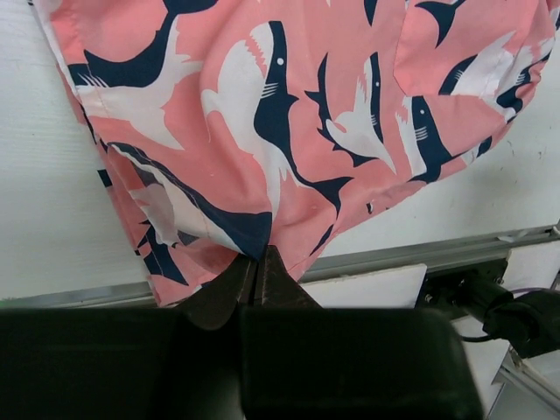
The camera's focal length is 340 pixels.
distance from camera to the point at (289, 122)?
It's 259 millimetres away.
The point at (530, 160) or the point at (242, 131): which one is farther away from the camera?
That's the point at (530, 160).
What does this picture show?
A dark gripper reaches towards a pink fabric item with a shark print on a pale surface.
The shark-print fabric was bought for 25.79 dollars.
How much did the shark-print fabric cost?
25.79 dollars
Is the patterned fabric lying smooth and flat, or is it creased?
It is creased, with folds gathering near the gripper.
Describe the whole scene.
A pink fabric item printed with navy and white sharks is spread over a pale surface, with creases running towards a black gripper at the bottom. Below the fabric there is a grey strip along the edge of the surface. At the lower right there is dark equipment with a cable.
which of the point at (160, 101) and the point at (393, 289) does the camera see from farther away
The point at (393, 289), it's more distant.
